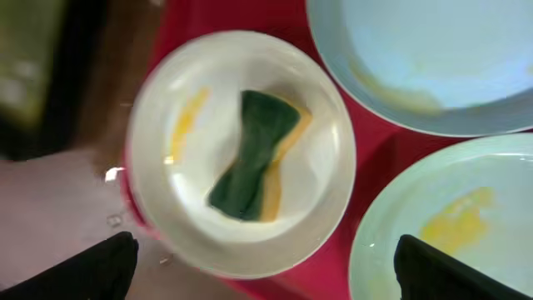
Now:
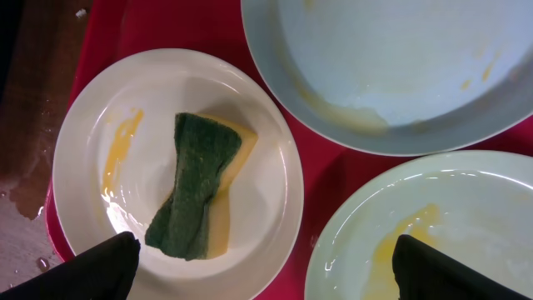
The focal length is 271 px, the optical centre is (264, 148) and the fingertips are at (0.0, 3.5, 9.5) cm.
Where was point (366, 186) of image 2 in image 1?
[416, 165]
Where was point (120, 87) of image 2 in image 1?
[190, 67]
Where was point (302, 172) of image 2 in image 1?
[355, 148]
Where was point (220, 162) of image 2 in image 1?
[277, 137]
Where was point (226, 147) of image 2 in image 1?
[284, 123]
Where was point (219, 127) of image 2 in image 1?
[280, 104]
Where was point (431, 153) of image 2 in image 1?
[488, 135]
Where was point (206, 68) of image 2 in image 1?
[269, 51]
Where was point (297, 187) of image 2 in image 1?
[348, 162]
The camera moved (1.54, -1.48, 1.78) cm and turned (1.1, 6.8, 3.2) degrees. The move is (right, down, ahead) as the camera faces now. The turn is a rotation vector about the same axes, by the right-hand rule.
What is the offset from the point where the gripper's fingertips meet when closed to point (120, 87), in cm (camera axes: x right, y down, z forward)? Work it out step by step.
In image 1: (190, 67)
Lens distortion: small
Without the rotation = (190, 67) rotated by (-1.1, -6.8, -3.2) degrees = (150, 75)
Shift in x = 150 - 120 = 30 px
Pixels from centre = 150 - 264 = -114 px
Depth = (focal length · move right - pixels from centre · move ahead) / shift = (271 · 1.54 - (-114) · 1.78) / 30 = (417.34 - (-202.92)) / 30 = 620.26 / 30 = 20.7 cm
Right of the camera = (x - centre x) · depth / focal length = (120 - 264) · 20.7 / 271 = -11.0 cm
Down from the camera = (y - centre y) · depth / focal length = (87 - 148) · 20.7 / 271 = -4.7 cm
Offset = (right, down, depth) - fingertips = (-11.0, -4.7, 20.7) - (0.0, 3.5, 9.5) = (-11.0, -8.2, 11.2) cm
Between the fingers? no
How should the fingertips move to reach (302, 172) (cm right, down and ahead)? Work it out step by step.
In image 1: (355, 148)
Lens distortion: small
Without the rotation = (355, 148) rotated by (-1.1, -6.8, -3.2) degrees = (320, 149)
Shift in y = 149 - 172 = -23 px
Pixels from centre = 149 - 148 = 1 px
Depth = (focal length · move down - pixels from centre · move ahead) / shift = (271 · (-1.48) - 1 · 1.78) / (-23) = (-401.08 - 1.78) / (-23) = -402.86 / (-23) = 17.5 cm
Right of the camera = (x - centre x) · depth / focal length = (302 - 264) · 17.5 / 271 = 2.5 cm
Down from the camera = (y - centre y) · depth / focal length = (172 - 148) · 17.5 / 271 = 1.5 cm
Offset = (right, down, depth) - fingertips = (2.5, 1.5, 17.5) - (0.0, 3.5, 9.5) = (2.5, -2.0, 8.0) cm
Between the fingers? no
